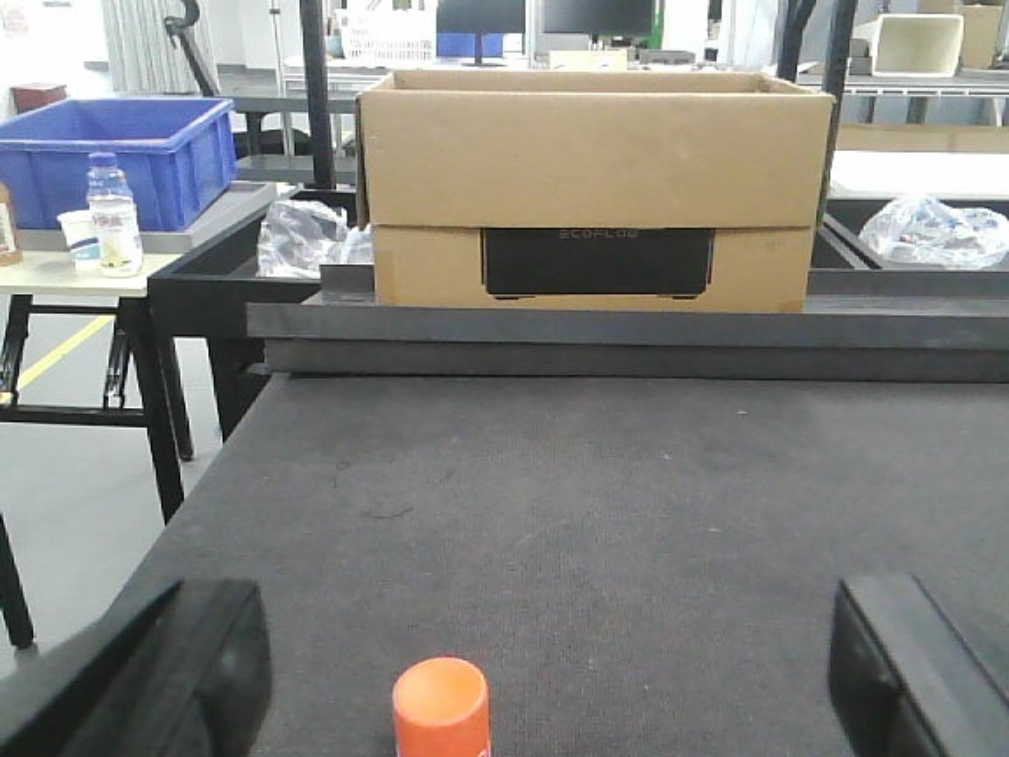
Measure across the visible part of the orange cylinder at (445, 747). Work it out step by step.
Actual size ≈ 4.5 cm
Endpoints: (396, 750), (491, 746)
Size in pixels = √((491 − 396)² + (750 − 746)²) = 95 px
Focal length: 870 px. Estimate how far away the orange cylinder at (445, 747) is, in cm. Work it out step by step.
Distance from the camera = focal length × actual size ÷ size in pixels = 870 × 4.5 ÷ 95 = 41.2 cm
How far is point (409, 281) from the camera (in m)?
0.904
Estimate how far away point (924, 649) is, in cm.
9.1
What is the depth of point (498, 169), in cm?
85.4
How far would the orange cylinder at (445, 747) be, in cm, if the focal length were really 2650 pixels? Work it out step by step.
Distance from the camera = focal length × actual size ÷ size in pixels = 2650 × 4.5 ÷ 95 = 125.5 cm
